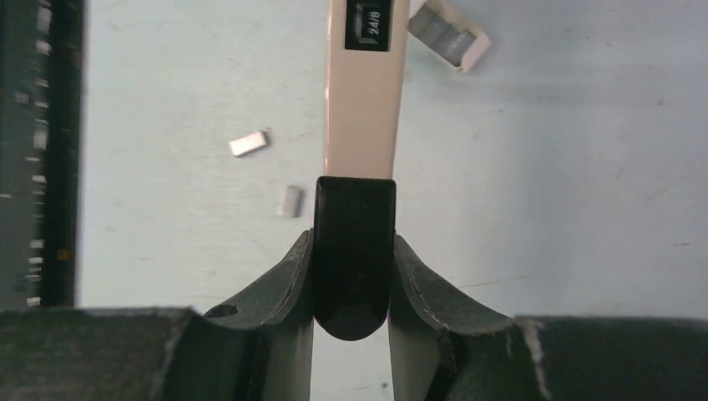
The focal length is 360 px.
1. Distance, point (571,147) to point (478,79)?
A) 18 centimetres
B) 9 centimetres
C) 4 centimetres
B)
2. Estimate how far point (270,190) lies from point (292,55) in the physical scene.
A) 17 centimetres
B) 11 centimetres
B)
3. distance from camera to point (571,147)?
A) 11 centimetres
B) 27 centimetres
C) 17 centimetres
B)
